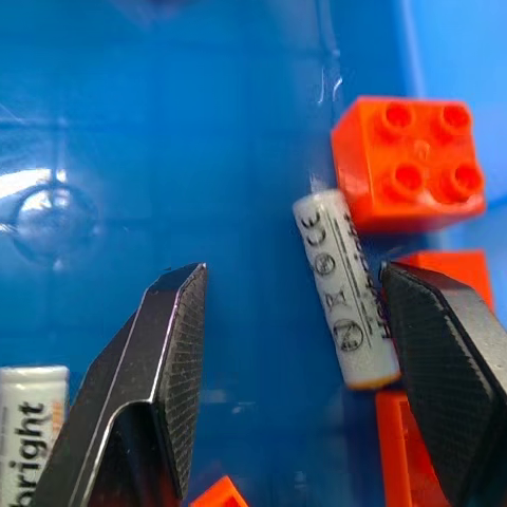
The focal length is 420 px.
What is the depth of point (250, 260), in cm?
11.3
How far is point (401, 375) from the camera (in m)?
0.096
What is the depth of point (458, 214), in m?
0.104
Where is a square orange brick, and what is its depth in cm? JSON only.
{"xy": [407, 162], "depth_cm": 9.9}
